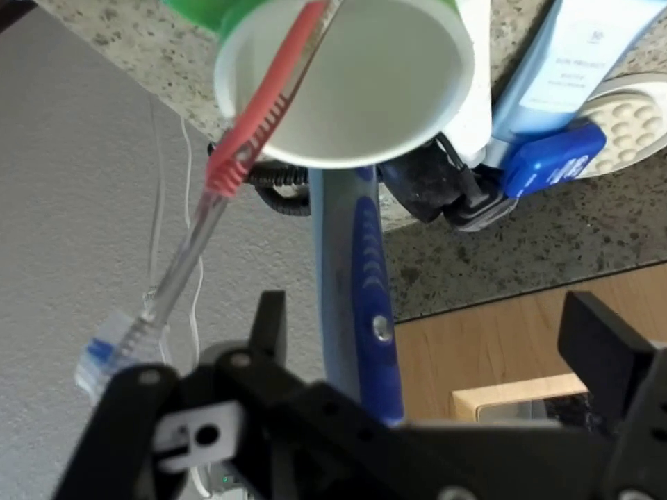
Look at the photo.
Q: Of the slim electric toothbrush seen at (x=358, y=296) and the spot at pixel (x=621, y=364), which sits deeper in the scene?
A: slim electric toothbrush seen at (x=358, y=296)
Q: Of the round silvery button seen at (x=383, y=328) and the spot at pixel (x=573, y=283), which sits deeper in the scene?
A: spot at pixel (x=573, y=283)
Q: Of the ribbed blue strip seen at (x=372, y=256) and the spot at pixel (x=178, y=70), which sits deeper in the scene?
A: spot at pixel (x=178, y=70)
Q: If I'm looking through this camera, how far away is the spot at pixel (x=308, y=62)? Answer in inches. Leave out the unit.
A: 6.5
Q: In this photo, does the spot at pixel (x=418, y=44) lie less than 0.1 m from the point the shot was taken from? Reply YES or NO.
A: NO.
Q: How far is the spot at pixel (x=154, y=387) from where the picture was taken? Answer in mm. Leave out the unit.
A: 103
